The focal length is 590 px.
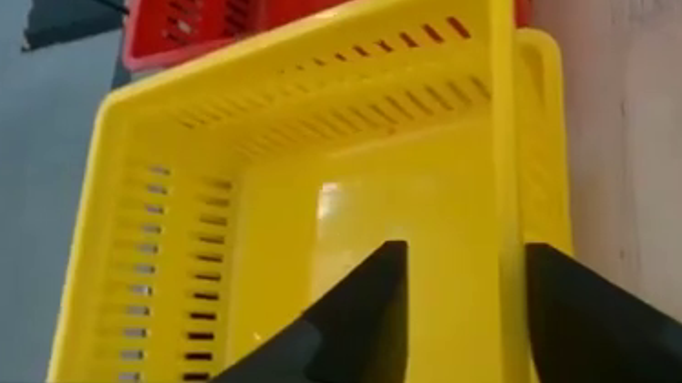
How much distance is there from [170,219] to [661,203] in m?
0.17

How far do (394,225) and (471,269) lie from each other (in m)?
0.03

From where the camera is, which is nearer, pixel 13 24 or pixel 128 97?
pixel 128 97

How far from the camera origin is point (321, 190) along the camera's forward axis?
0.22m

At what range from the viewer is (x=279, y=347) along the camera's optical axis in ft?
0.23

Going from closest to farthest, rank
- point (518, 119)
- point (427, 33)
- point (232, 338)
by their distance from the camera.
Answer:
point (518, 119)
point (427, 33)
point (232, 338)

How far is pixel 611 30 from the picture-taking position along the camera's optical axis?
0.19 metres

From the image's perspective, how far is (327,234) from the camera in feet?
0.71

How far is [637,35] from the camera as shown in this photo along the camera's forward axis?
18.7 centimetres

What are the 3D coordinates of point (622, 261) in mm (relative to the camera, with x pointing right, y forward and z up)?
(85, 171, -21)

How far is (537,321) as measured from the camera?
0.321 feet

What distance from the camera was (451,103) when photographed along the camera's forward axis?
0.18 meters

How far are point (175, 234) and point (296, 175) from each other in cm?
4.8

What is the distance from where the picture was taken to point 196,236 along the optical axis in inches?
9.08

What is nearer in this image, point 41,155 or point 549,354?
point 549,354

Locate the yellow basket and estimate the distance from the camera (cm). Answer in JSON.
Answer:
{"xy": [320, 186], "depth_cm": 22.3}

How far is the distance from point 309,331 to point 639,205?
0.14 m

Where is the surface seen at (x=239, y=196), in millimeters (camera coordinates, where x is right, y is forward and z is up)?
(-39, 242, -2)
